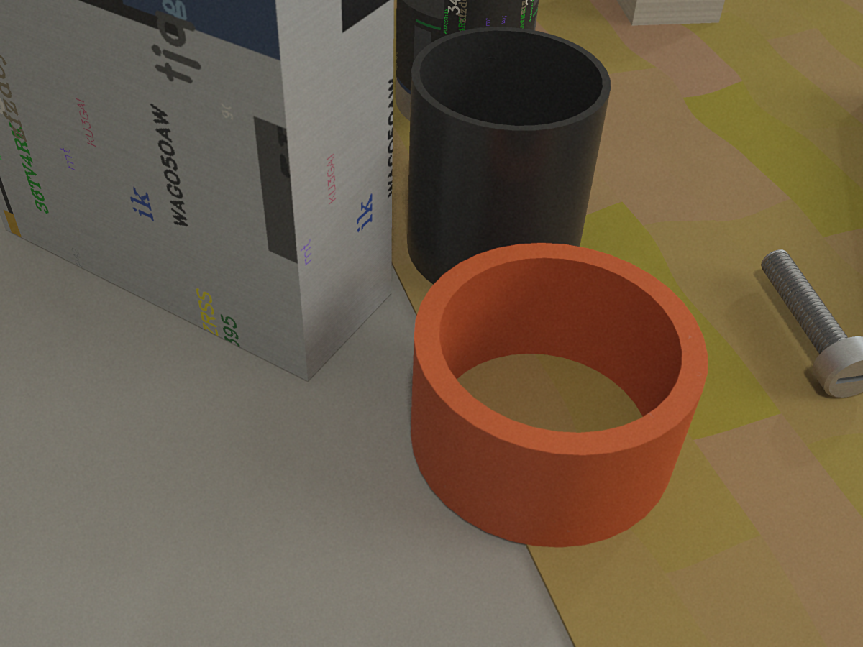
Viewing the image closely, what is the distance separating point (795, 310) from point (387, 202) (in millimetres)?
163

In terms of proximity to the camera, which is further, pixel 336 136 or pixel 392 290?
pixel 392 290

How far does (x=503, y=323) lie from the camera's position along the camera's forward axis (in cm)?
33.8

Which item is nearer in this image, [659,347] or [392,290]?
[659,347]

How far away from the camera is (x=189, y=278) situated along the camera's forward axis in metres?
0.340

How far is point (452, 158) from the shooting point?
331 millimetres

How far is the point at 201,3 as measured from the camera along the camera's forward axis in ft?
0.825

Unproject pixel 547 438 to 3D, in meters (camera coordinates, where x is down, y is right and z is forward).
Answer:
(0.032, 0.033, 0.263)

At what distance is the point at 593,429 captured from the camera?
328 millimetres

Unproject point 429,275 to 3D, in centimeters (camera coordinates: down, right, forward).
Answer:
(-1.9, -0.1, 37.7)

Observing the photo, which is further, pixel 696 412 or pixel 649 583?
pixel 696 412

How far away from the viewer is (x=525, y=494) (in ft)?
0.906

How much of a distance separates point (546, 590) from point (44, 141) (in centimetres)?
23.4

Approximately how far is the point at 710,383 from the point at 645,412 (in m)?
0.033

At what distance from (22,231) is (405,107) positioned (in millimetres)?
187

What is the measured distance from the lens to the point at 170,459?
314 mm

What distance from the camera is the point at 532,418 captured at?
1.085 ft
